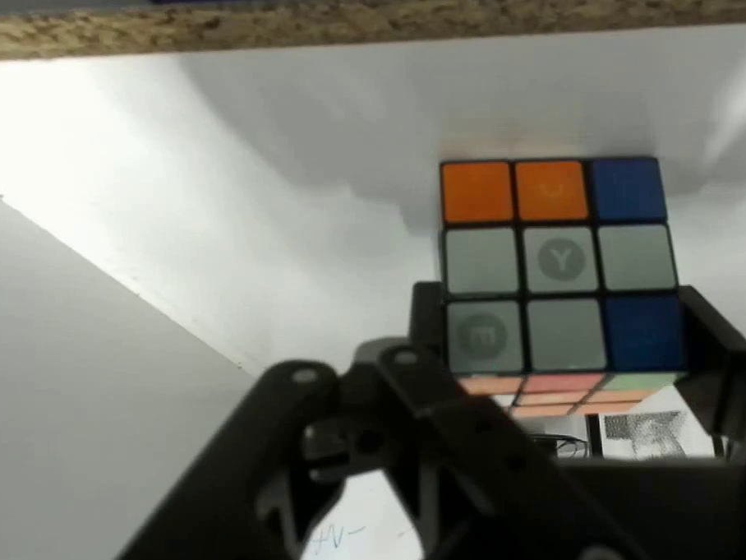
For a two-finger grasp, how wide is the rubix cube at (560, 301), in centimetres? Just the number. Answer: 5.7
